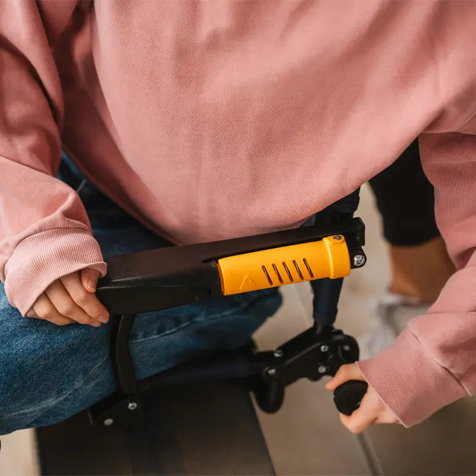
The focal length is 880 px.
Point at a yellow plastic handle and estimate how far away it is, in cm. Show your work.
Location: (285, 266)
Edge pixels: (221, 276), (348, 254)
Apparent size = √((348 − 221)² + (276 − 254)²) = 129 px
Physical size ≈ 12.9 cm
Distance from the camera = focal length × physical size / apparent size = 880 × 12.9 / 129 = 88.0 cm
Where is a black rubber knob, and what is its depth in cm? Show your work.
Location: (350, 395)
Edge pixels: (338, 410), (361, 380)
Apparent size = √((361 − 338)² + (410 − 380)²) = 38 px
Physical size ≈ 4.2 cm
Distance from the camera = focal length × physical size / apparent size = 880 × 4.2 / 38 = 97.3 cm
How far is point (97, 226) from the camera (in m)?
1.07
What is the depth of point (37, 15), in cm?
90.6
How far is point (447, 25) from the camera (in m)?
0.79
